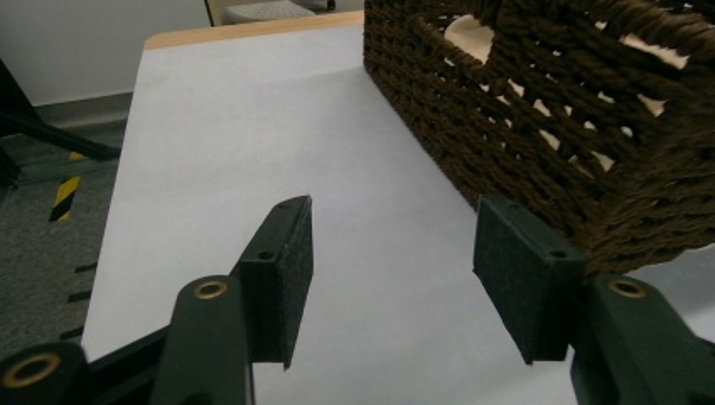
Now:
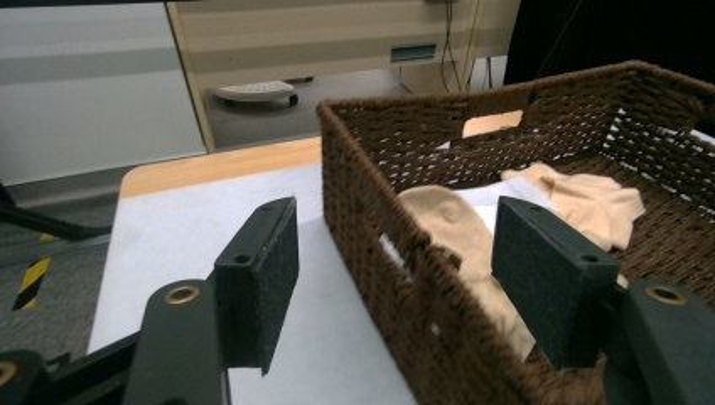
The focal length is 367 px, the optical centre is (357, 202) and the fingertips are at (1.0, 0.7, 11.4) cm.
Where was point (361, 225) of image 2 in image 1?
[416, 25]
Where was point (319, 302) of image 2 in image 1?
[363, 133]
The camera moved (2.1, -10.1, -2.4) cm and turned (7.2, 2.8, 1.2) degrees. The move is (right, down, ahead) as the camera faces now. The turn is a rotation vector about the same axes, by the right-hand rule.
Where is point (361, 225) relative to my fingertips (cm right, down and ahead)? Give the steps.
In image 1: (416, 25)
Lens distortion: small
Without the rotation = (416, 25) rotated by (-7.2, -2.8, -1.2) degrees = (392, 79)
Disparity in y = 79 - 225 = -146 px
Pixels from centre = 79 - 202 = -123 px
Depth = (focal length * move down - pixels from centre * move ahead) / disparity = (367 * (-10.1) - (-123) * (-2.4)) / (-146) = (-3706.7 - 295.2) / (-146) = -4001.9 / (-146) = 27.4 cm
Right of the camera = (x - centre x) * depth / focal length = (361 - 357) * 27.4 / 367 = 0.3 cm
Down from the camera = (y - centre y) * depth / focal length = (225 - 202) * 27.4 / 367 = 1.7 cm
Offset = (right, down, depth) - fingertips = (0.3, 1.7, 27.4) - (1.0, 0.7, 11.4) = (-0.7, 1.0, 16.0) cm
If I closed now, would that point be between the fingertips? no
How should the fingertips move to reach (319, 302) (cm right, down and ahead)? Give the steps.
In image 1: (363, 133)
Lens distortion: small
Without the rotation = (363, 133) rotated by (-7.2, -2.8, -1.2) degrees = (344, 180)
Disparity in y = 180 - 302 = -122 px
Pixels from centre = 180 - 202 = -22 px
Depth = (focal length * move down - pixels from centre * move ahead) / disparity = (367 * (-10.1) - (-22) * (-2.4)) / (-122) = (-3706.7 - 52.8) / (-122) = -3759.5 / (-122) = 30.8 cm
Right of the camera = (x - centre x) * depth / focal length = (319 - 357) * 30.8 / 367 = -3.2 cm
Down from the camera = (y - centre y) * depth / focal length = (302 - 202) * 30.8 / 367 = 8.4 cm
Offset = (right, down, depth) - fingertips = (-3.2, 8.4, 30.8) - (1.0, 0.7, 11.4) = (-4.2, 7.7, 19.4) cm
If I closed now, would that point be between the fingertips? no
